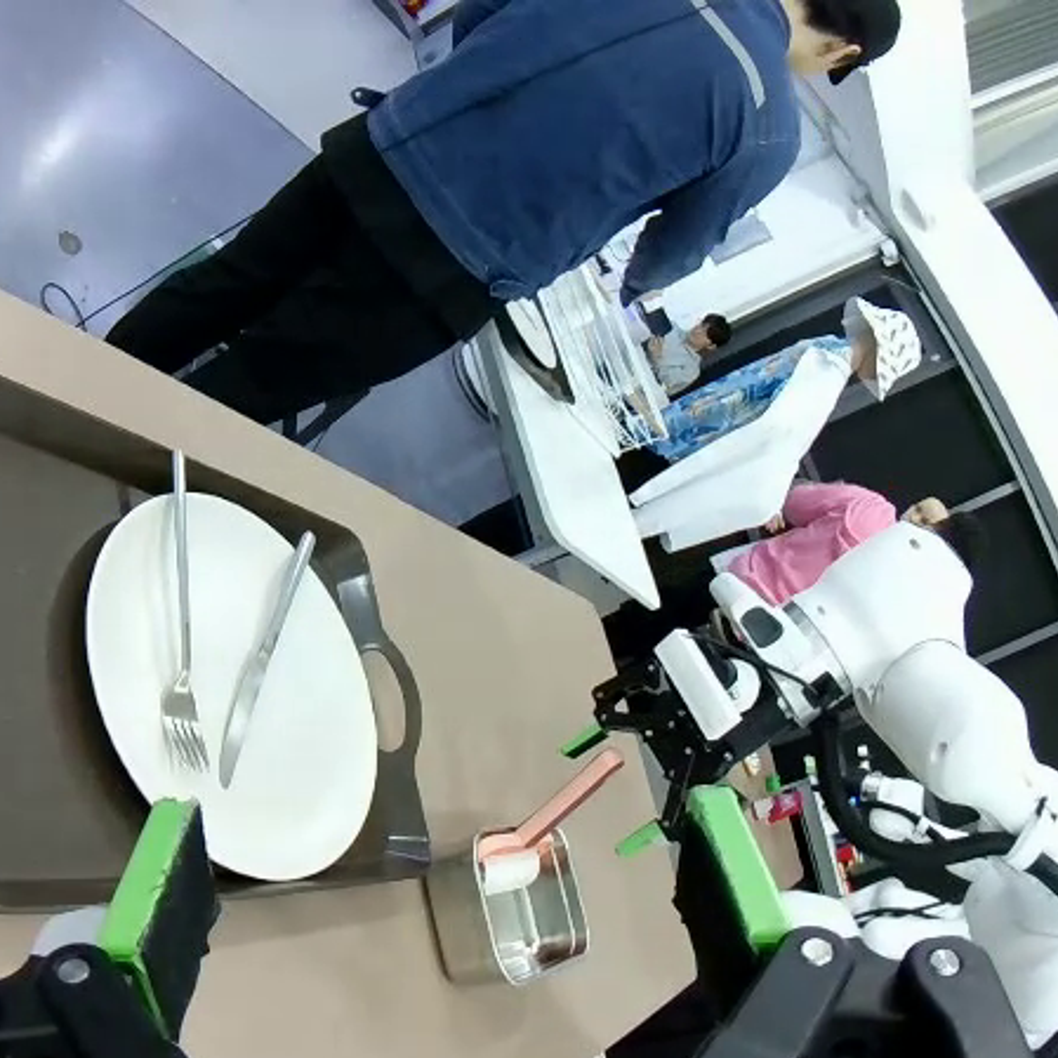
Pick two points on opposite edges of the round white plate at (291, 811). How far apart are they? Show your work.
Physical size ~ 24.9 cm
Opposite edges: (140, 507), (320, 868)
Size in pixels = sqrt((320 - 140)**2 + (868 - 507)**2) = 403 px
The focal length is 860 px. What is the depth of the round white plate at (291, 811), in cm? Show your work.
Depth = focal length * physical size / size in pixels = 860 * 24.9 / 403 = 53.1 cm
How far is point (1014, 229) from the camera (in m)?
3.53
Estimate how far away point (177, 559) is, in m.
0.52
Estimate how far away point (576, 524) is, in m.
1.51
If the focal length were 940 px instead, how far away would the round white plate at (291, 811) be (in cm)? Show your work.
Depth = focal length * physical size / size in pixels = 940 * 24.9 / 403 = 58.1 cm
